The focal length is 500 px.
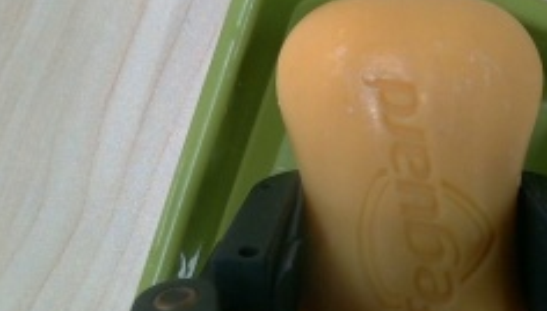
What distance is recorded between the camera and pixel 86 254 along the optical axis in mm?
167

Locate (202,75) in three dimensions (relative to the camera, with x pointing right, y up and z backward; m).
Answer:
(-0.020, 0.023, -0.155)

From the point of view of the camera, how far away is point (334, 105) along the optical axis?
0.08 m

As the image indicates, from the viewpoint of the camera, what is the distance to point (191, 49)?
155mm

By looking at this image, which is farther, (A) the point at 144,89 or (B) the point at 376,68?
(A) the point at 144,89

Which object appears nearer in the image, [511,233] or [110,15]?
[511,233]

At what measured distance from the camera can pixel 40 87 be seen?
0.539 feet

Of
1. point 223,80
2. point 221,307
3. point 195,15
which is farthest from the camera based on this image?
point 195,15

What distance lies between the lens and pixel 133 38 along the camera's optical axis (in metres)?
0.16

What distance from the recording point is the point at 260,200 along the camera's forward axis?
0.292 feet

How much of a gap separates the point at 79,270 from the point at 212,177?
68 mm

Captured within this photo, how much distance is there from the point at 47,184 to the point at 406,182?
0.13 meters

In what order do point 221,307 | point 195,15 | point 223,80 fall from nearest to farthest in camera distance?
1. point 221,307
2. point 223,80
3. point 195,15

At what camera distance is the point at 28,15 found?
16.3 cm

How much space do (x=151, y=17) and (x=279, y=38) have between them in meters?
0.04

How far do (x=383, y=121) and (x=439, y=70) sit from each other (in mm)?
12

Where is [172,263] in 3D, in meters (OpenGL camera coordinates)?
(-0.024, -0.026, -0.126)

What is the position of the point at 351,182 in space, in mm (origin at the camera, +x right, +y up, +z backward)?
(12, -4, -79)

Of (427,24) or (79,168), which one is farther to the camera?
(79,168)

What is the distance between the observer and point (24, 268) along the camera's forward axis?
0.17 meters

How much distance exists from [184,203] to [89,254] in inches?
2.37

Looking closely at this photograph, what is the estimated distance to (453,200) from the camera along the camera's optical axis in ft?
0.25
